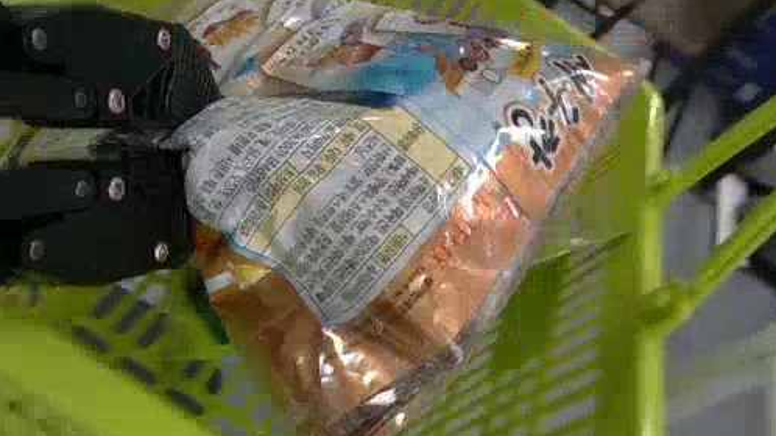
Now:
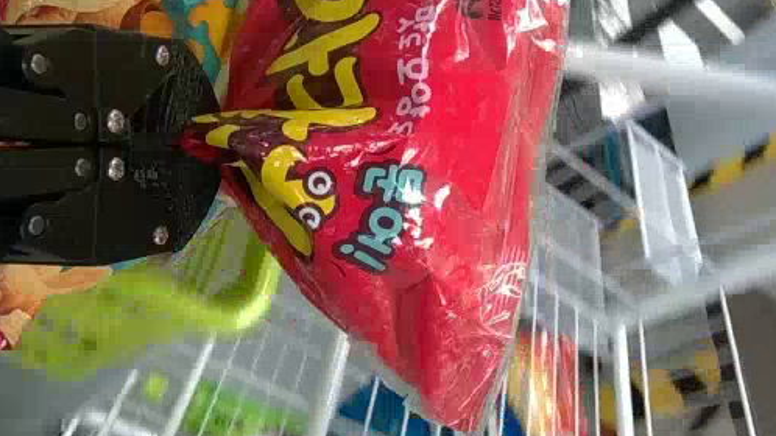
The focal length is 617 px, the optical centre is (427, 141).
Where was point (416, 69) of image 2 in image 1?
moved
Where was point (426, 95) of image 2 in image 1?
moved
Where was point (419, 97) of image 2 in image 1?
moved
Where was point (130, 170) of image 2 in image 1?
moved
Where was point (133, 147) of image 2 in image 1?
moved
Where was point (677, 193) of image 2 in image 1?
out of view
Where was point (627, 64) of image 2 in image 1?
out of view
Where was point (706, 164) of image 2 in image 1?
out of view
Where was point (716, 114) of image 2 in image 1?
out of view
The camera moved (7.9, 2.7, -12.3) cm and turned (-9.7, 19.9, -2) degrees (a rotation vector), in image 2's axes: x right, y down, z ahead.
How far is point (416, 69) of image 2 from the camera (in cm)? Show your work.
In image 1: it moved, so can't triangulate
Depth by eye ≈ 13.6 cm
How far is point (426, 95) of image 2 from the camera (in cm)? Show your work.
In image 1: it moved, so can't triangulate
Depth by eye ≈ 13.4 cm
